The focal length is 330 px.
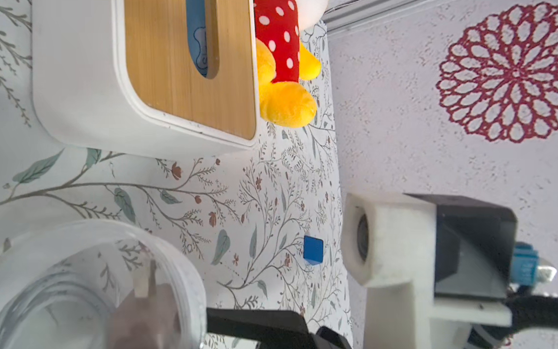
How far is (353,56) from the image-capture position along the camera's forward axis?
737 mm

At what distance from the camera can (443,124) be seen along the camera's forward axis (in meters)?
0.69

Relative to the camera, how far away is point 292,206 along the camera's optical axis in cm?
39.7

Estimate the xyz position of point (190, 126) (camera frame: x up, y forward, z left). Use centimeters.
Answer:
(2.1, 14.8, 4.1)

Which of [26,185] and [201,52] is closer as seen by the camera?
[26,185]

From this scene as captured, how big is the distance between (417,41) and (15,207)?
71.5 cm

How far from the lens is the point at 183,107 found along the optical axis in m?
0.14

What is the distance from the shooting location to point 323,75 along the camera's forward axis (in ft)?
2.06

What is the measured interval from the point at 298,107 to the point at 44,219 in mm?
208

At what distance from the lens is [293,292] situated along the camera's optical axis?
0.37 m

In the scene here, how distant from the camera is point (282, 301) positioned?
34.8cm

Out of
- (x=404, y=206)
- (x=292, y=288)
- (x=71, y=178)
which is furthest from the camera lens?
(x=292, y=288)

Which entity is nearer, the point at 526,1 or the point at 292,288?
the point at 292,288

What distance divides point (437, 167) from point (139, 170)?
2.028 ft

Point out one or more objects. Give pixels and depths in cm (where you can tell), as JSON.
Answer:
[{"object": "small blue block", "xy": [311, 247], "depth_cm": 42.8}, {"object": "coiled white cable", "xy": [33, 343]}]

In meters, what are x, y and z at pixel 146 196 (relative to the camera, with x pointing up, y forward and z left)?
(-0.012, 0.187, 0.079)

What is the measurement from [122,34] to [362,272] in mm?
114

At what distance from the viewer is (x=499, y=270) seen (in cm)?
11.3
